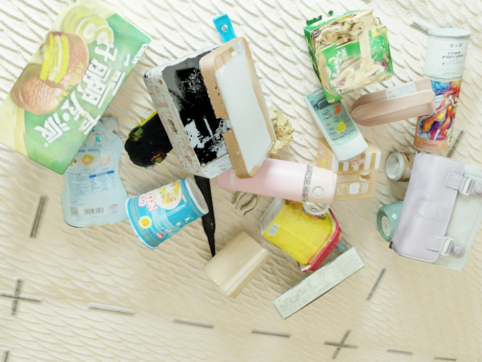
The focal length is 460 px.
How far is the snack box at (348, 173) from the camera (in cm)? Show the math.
Edges: (316, 163), (380, 163)
True size across the view ≈ 11.9 cm
Size in the image = 380 - 316 = 64 px
Distance = focal length × true size / size in the image = 460 × 11.9 / 64 = 85.5 cm
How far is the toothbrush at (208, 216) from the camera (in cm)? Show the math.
Edges: (201, 176), (215, 255)
True size across the view ≈ 14.8 cm
Size in the image = √((215 - 201)² + (255 - 176)²) = 80 px
Distance = focal length × true size / size in the image = 460 × 14.8 / 80 = 85.1 cm
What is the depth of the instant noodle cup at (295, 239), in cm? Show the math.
Edges: (269, 204), (331, 251)
True size across the view ≈ 14.7 cm
Size in the image = √((331 - 269)² + (251 - 204)²) = 78 px
Distance = focal length × true size / size in the image = 460 × 14.7 / 78 = 86.7 cm
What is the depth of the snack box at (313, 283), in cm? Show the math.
Edges: (277, 311), (359, 255)
True size across the view ≈ 19.6 cm
Size in the image = √((359 - 277)² + (311 - 255)²) = 99 px
Distance = focal length × true size / size in the image = 460 × 19.6 / 99 = 91.1 cm
